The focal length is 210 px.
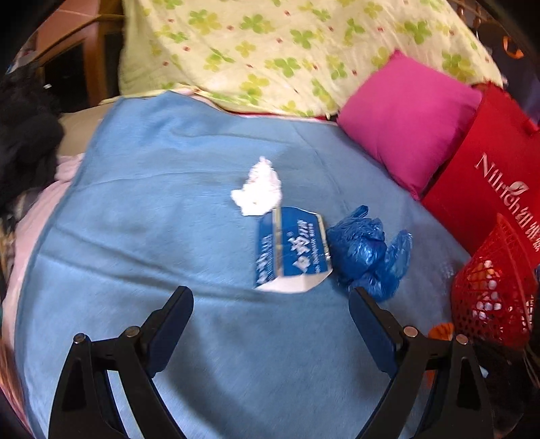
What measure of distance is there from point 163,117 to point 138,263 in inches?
13.84

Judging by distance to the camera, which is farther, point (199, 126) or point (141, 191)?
point (199, 126)

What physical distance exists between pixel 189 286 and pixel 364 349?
194 mm

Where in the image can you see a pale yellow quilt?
(287, 50)

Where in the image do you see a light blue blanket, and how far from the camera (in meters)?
(176, 209), 0.260 meters

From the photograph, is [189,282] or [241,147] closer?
[189,282]

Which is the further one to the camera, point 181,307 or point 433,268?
point 433,268

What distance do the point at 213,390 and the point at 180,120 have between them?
0.489 metres

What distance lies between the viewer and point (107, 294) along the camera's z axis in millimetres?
170

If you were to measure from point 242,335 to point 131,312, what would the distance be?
0.118 m

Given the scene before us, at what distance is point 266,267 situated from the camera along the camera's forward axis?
200 mm

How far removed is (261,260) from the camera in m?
0.215

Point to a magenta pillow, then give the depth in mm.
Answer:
(408, 111), 314 mm

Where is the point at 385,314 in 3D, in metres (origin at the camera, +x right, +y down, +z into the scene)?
(0.055, 0.039, 0.081)

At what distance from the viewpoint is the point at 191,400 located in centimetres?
12.7

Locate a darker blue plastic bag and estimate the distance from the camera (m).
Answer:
(368, 251), 0.180 m

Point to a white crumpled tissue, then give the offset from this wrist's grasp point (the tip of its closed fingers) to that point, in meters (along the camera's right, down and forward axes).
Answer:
(258, 190), offset (-0.014, -0.086, 0.124)

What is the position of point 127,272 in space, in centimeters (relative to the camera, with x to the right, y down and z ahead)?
(-16.3, 4.6, 19.2)

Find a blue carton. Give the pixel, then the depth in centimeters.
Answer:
(291, 248), 20.1 centimeters

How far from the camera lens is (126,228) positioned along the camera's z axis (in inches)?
9.01

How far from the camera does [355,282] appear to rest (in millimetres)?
193

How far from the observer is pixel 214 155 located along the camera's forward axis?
13.96 inches

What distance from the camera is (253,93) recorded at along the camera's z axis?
56.8 centimetres
